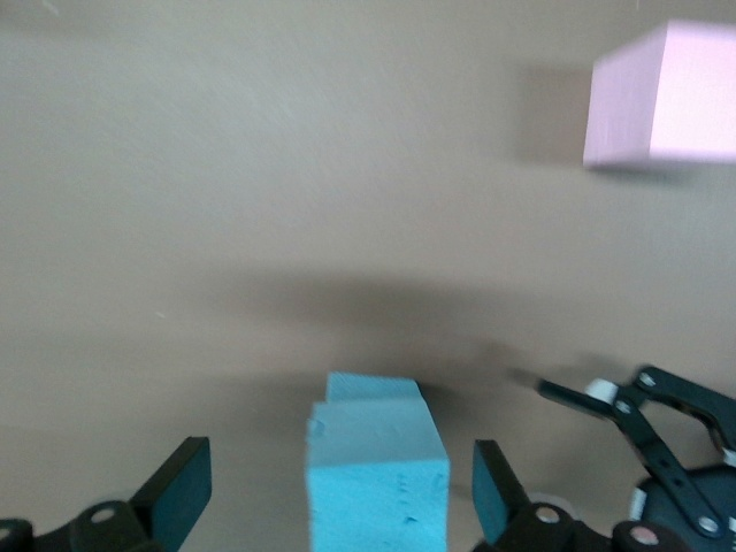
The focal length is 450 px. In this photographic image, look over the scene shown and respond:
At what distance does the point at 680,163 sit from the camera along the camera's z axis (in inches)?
10.04

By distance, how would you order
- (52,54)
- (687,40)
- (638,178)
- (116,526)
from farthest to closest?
(638,178) → (52,54) → (687,40) → (116,526)

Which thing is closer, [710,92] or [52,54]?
[710,92]

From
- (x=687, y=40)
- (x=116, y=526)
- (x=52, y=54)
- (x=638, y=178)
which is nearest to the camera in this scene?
(x=116, y=526)

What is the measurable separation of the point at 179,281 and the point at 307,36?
16.7 cm

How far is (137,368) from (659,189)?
363 millimetres

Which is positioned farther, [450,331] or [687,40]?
[450,331]

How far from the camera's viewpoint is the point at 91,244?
271 millimetres

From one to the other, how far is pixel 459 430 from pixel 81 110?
1.029ft

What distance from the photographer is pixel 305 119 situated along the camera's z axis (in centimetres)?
26.8

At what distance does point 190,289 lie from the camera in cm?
28.1

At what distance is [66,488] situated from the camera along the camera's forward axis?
29.8 cm

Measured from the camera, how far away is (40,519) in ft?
0.988

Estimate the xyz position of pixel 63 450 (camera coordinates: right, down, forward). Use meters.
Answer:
(-0.205, 0.113, 0.293)

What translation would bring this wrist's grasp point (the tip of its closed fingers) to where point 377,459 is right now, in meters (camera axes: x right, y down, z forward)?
(0.013, 0.012, 0.020)

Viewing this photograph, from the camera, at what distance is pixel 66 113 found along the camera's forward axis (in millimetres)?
256

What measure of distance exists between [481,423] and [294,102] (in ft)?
0.808

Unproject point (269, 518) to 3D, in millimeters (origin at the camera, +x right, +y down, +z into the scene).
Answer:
(-73, 169, 315)

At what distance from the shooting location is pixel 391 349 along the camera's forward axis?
11.76 inches

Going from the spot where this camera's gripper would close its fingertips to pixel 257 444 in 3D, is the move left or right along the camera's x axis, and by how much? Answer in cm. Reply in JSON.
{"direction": "left", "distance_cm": 6.8}

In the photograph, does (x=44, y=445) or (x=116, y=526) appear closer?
(x=116, y=526)

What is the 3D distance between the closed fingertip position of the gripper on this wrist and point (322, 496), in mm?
33

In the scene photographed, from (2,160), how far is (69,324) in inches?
4.06

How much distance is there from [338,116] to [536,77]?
12.5 cm

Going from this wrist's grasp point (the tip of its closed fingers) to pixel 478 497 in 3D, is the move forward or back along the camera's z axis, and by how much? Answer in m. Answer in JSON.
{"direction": "back", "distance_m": 0.025}

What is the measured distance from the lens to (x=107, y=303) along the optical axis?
278 millimetres

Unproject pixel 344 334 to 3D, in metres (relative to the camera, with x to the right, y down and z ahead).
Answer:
(-0.018, 0.035, 0.294)
